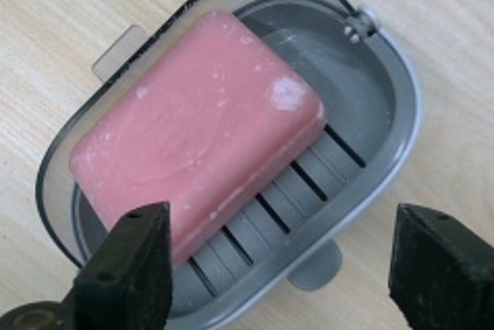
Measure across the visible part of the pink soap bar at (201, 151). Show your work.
True size ≈ 5.8 cm
Edges: (135, 85), (248, 198)
Size in the image = √((248 − 135)² + (198 − 85)²) = 160 px
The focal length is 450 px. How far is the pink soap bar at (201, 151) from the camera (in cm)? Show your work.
Distance from the camera = focal length × true size ÷ size in the image = 450 × 5.8 ÷ 160 = 16.3 cm
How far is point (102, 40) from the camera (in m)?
0.19
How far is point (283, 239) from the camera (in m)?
0.16
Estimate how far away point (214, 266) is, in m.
0.17
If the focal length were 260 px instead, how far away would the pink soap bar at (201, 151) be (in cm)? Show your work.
Distance from the camera = focal length × true size ÷ size in the image = 260 × 5.8 ÷ 160 = 9.4 cm
